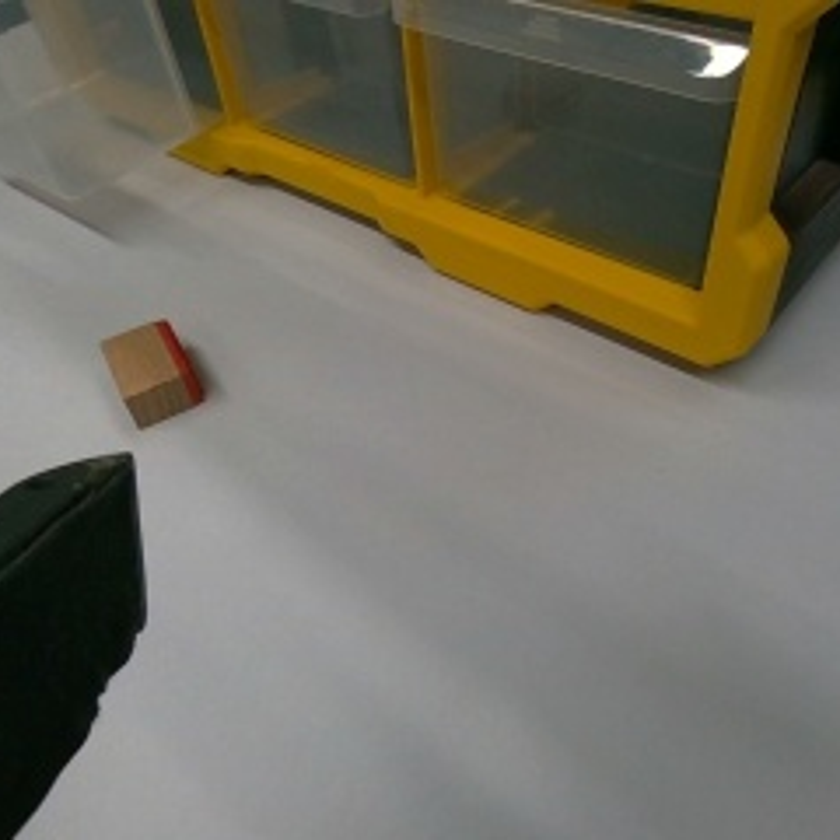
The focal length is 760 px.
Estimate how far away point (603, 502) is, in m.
0.215
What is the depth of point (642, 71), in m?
0.196
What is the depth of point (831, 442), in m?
0.222
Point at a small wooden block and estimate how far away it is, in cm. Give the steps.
Position in the image: (162, 393)
Edges: (117, 387), (188, 358)
Apparent size = sqrt((188 - 117)^2 + (387 - 358)^2) = 77 px
Actual size: about 2.5 cm
Depth = focal length * actual size / apparent size = 760 * 2.5 / 77 = 24.7 cm
